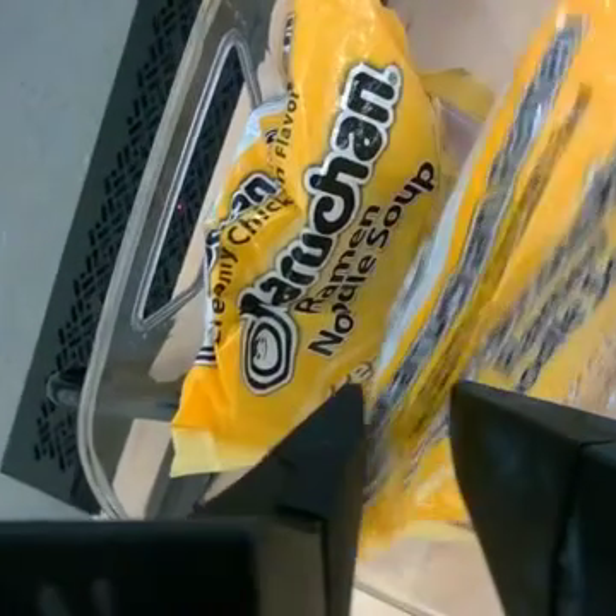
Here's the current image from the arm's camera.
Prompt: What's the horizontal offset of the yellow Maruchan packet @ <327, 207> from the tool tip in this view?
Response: 1.7 centimetres left

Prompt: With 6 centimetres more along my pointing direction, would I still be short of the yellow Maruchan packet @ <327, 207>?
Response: Nope

